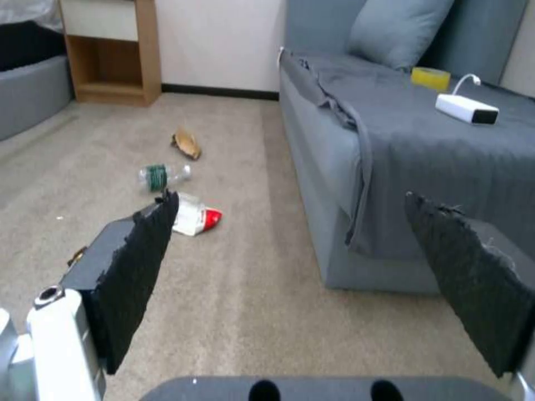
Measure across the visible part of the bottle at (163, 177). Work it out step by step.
Physical size ≈ 17.8 cm
Edges: (138, 179), (190, 175)
Apparent size = √((190 − 138)² + (179 − 175)²) = 52 px
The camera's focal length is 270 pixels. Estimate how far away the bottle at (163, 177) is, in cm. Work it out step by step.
Depth = focal length × physical size / apparent size = 270 × 17.8 / 52 = 92.4 cm
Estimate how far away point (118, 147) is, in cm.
116.4
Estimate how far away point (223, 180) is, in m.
1.027
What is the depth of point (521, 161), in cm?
49.9
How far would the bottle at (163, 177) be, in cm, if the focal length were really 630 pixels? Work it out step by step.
Depth = focal length × physical size / apparent size = 630 × 17.8 / 52 = 215.7 cm
